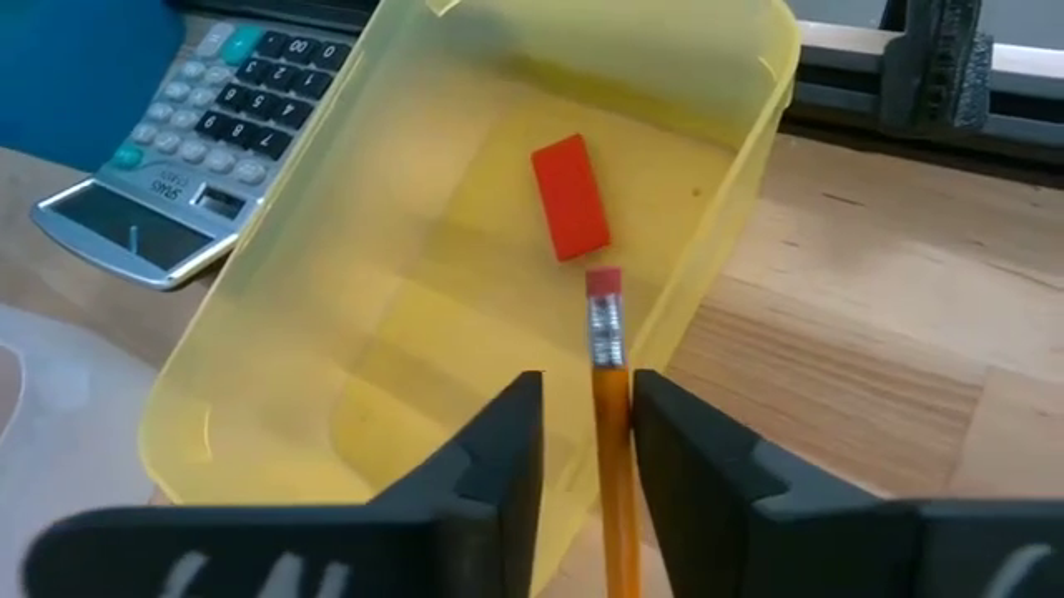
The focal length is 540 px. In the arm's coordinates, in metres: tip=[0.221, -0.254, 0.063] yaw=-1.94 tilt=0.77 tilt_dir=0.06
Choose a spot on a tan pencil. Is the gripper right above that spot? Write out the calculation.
Tan pencil: pixel (610, 417)
Going straight down, the gripper lands at: (594, 390)
Offset right in the picture ≈ 0.004 m
Offset up in the picture ≈ -0.006 m
Picture right, in the arm's axes = (cos(yaw), sin(yaw)) = (cos(-1.94), sin(-1.94)) = (-0.361, -0.933)
Picture up, in the arm's axes = (-sin(yaw), cos(yaw)) = (0.933, -0.361)
Move = offset right × picture right + offset up × picture up = 0.004 × (-0.361, -0.933) + (-0.006) × (0.933, -0.361) = (-0.007, -0.002) m
Goal = tip + move = (0.221, -0.254) + (-0.007, -0.002) = (0.214, -0.256) m
Distance to move = √((-0.007)² + (-0.002)²) = 0.007 m
Lined up (within 0.02 m)? 0.007 < 0.02, so yes
